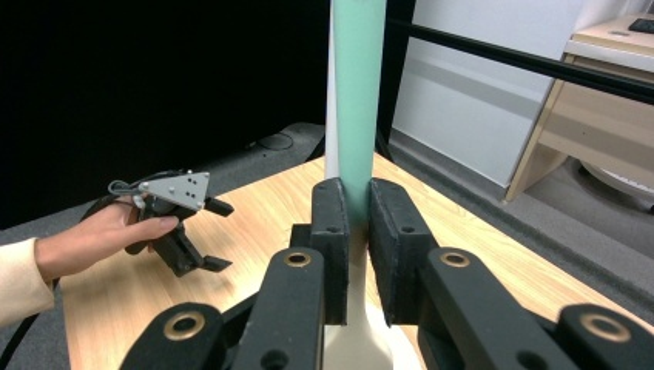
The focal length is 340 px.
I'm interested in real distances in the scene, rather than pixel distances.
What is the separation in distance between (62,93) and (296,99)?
1025mm

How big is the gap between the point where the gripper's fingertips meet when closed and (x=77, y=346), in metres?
0.443

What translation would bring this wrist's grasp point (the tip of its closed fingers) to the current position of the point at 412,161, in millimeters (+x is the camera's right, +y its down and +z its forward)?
(469, -144, 1727)

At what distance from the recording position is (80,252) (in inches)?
14.51

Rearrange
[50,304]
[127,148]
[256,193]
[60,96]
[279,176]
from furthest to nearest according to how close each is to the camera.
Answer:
1. [127,148]
2. [60,96]
3. [279,176]
4. [256,193]
5. [50,304]

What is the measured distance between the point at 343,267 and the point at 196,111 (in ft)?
5.214

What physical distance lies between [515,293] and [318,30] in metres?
1.582

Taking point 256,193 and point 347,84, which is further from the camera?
point 256,193

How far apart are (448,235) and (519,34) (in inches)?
43.55

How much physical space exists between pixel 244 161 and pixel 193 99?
1.349 feet

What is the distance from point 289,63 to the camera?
168.9cm

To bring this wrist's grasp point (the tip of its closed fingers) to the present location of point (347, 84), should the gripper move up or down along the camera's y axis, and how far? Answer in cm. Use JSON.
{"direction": "up", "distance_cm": 3.4}

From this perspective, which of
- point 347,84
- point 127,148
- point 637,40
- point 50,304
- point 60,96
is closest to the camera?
point 347,84

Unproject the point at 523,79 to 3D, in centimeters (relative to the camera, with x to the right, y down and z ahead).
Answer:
(78.1, -42.0, 131.1)

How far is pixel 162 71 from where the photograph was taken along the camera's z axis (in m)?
1.335

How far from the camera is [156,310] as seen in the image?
0.426 metres

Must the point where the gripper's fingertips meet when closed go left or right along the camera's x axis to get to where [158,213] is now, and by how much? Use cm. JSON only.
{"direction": "left", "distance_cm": 20.5}

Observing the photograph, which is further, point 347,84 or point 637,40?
point 637,40

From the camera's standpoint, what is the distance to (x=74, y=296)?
438 mm

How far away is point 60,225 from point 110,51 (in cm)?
71.6

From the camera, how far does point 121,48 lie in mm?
1207

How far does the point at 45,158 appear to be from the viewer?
1238 mm

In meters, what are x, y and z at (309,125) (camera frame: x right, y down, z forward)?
(-0.100, -0.373, 2.075)

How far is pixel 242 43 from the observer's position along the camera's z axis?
148.4 centimetres

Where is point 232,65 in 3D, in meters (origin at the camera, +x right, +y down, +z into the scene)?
(-0.421, -0.543, 1.506)

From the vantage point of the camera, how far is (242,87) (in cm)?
159.1

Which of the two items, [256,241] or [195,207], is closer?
[195,207]
